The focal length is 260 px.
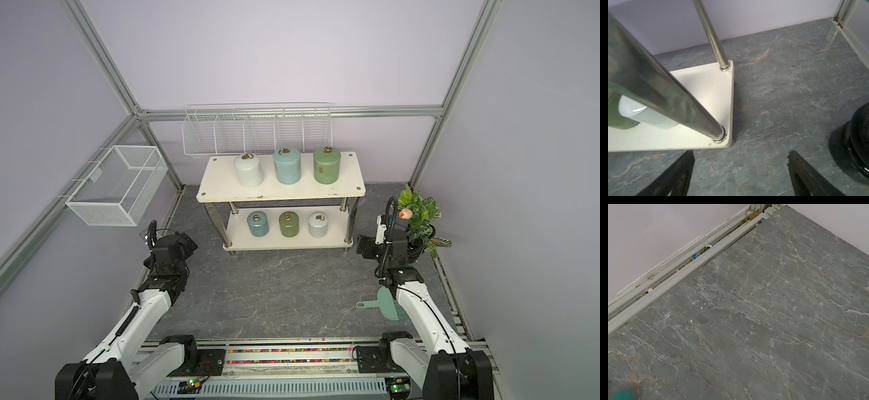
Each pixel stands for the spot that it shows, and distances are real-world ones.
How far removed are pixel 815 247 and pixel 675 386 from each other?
0.325 meters

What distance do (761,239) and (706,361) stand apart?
0.231 meters

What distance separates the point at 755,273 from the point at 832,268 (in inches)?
5.30

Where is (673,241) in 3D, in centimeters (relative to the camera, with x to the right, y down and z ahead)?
(-10.1, -8.7, 39.1)

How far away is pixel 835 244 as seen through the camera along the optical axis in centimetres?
48.9

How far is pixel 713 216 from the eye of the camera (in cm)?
45.1

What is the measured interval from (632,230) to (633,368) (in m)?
0.155

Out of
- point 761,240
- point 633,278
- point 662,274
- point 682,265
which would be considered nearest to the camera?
point 633,278

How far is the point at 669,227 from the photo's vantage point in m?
0.366

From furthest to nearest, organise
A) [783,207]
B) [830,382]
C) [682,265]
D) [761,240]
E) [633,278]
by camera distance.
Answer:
[783,207], [761,240], [682,265], [633,278], [830,382]

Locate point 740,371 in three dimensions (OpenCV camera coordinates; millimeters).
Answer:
(0, 72, 301)

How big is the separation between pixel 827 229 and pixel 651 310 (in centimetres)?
38.5

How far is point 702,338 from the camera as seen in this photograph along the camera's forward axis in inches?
12.20

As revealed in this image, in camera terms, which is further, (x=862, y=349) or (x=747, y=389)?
(x=862, y=349)

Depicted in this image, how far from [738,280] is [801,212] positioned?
25.1 cm

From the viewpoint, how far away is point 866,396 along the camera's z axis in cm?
33.1

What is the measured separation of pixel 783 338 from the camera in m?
0.344

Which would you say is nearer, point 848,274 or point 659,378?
point 659,378

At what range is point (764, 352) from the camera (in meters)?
0.325

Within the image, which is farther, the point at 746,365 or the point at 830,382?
the point at 830,382

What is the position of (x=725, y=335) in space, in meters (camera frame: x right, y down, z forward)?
(-0.018, 0.036, 0.321)

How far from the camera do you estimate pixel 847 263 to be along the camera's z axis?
1.535 feet

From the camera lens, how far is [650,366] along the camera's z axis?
271 millimetres
